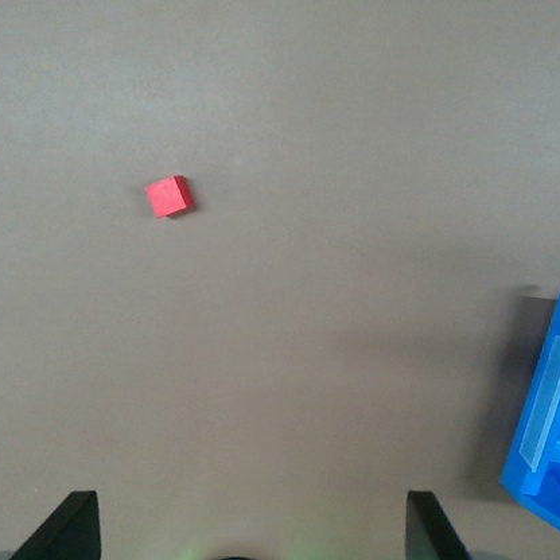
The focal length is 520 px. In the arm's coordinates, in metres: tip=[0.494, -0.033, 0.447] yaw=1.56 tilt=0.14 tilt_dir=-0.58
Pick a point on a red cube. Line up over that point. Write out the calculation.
Red cube: at (168, 197)
Going straight down, the gripper lands at: (308, 301)
Error right in the image ≈ -0.144 m
Error up in the image ≈ 0.118 m
Image right, in the arm's axes = (cos(yaw), sin(yaw)) = (cos(1.56), sin(1.56)) = (0.011, 1.000)
Image up, in the arm's axes = (-sin(yaw), cos(yaw)) = (-1.000, 0.011)
Move = error right * image right + error up * image up = -0.144 * (0.011, 1.000) + 0.118 * (-1.000, 0.011) = (-0.120, -0.143) m
Target = tip + move = (0.494, -0.033) + (-0.120, -0.143) = (0.374, -0.176) m
Length of the move = sqrt((-0.120)^2 + (-0.143)^2) = 0.187 m
Lined up before the move (within 0.02 m)? 0.187 >= 0.02, so no
